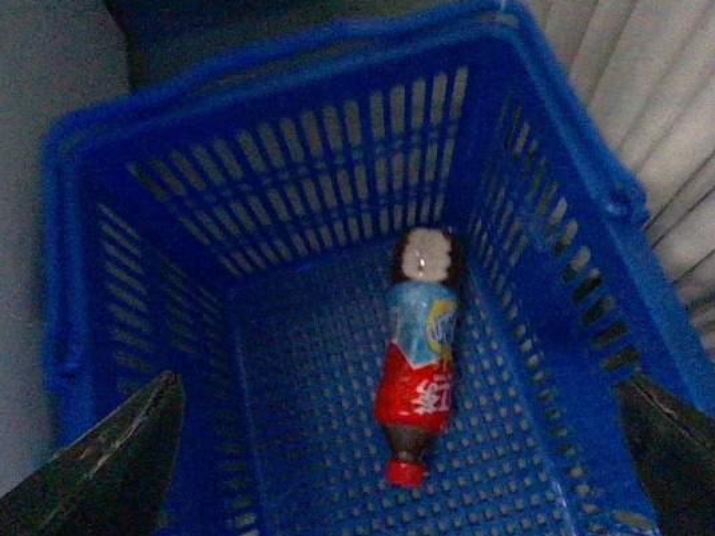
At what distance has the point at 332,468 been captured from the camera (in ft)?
1.581

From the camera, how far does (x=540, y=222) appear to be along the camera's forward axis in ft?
1.224

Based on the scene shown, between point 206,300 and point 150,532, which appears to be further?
point 206,300

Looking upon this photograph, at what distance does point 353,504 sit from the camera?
0.468 metres

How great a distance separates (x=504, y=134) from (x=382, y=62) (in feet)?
0.347

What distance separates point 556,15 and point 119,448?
1.613 ft

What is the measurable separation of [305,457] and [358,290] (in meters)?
0.169

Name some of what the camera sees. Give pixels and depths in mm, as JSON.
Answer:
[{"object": "drink bottle", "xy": [416, 354], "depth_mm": 461}, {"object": "blue basket", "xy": [326, 72], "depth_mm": 343}]

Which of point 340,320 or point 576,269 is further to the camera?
point 340,320

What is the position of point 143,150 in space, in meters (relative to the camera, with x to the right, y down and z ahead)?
(-0.144, -0.079, 0.356)

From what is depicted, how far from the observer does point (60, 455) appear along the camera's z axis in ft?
0.247

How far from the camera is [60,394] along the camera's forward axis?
292 mm

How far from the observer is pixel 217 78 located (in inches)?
13.66

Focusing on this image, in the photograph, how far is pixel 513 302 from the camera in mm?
472

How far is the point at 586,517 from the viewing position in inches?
16.86

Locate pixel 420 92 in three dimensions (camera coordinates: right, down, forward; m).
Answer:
(0.049, -0.135, 0.413)

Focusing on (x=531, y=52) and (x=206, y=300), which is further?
(x=206, y=300)

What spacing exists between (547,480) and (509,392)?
0.263 feet
